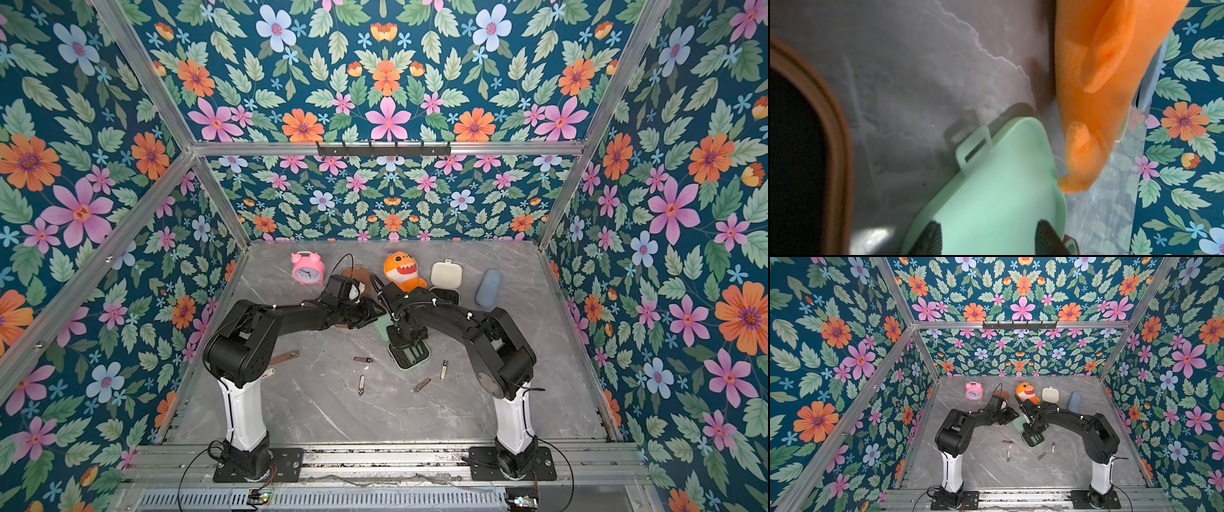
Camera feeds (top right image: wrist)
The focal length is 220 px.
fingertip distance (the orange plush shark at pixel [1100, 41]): 10cm
